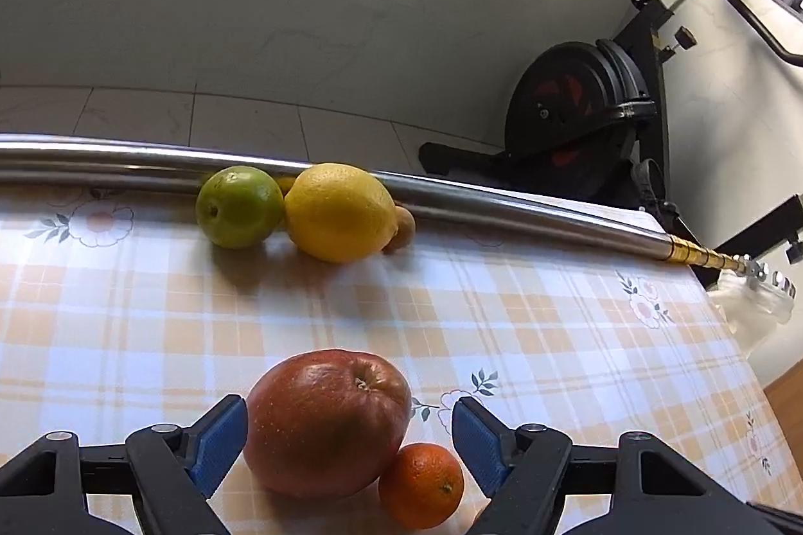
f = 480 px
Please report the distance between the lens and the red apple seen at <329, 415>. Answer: around 16.3 centimeters
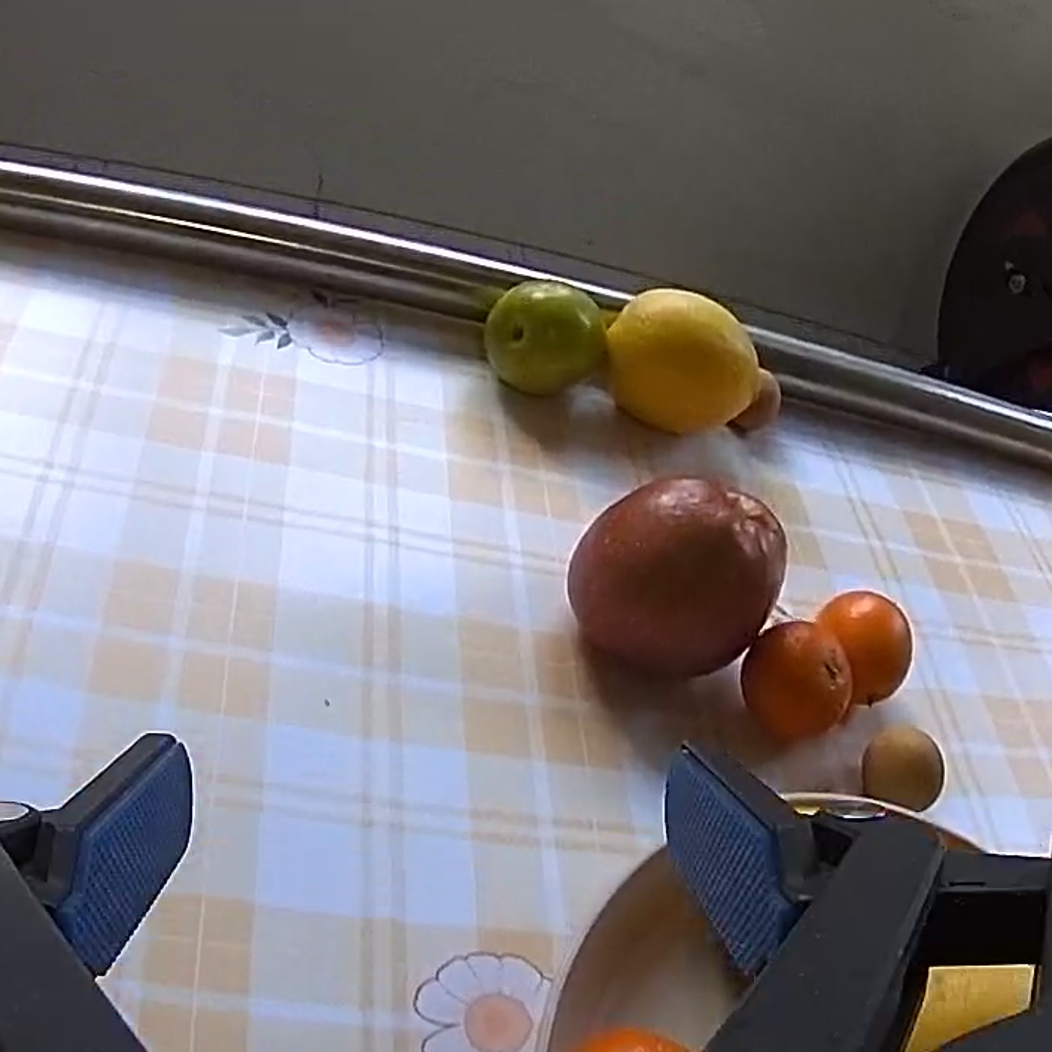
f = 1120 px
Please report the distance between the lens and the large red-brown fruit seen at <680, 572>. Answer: around 32.0 centimeters
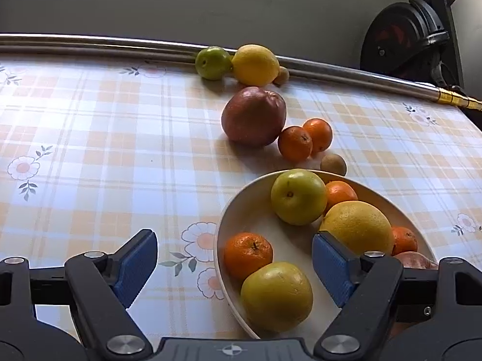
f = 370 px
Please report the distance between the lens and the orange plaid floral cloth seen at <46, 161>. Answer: around 30.8 centimeters
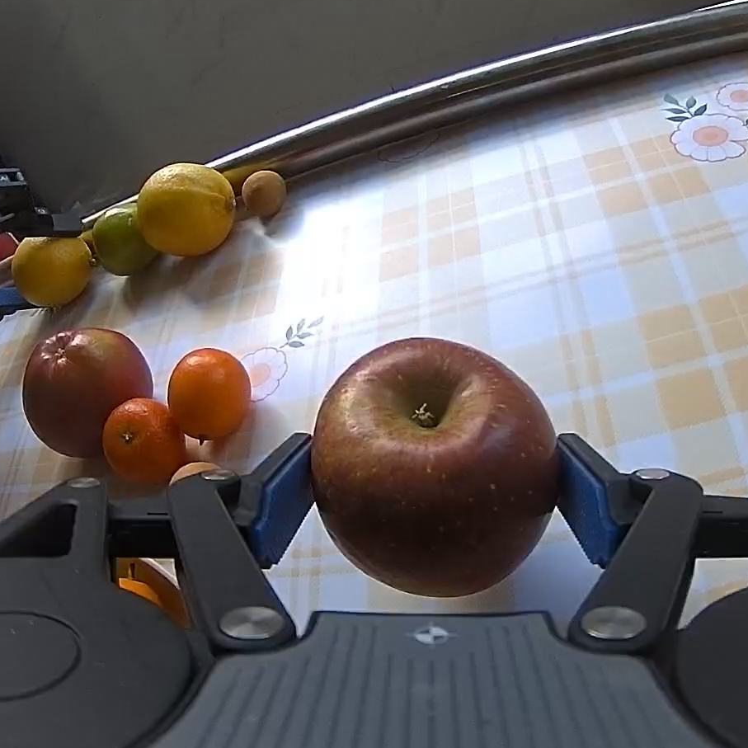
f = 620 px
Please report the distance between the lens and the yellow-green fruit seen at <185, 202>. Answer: around 32.4 centimeters
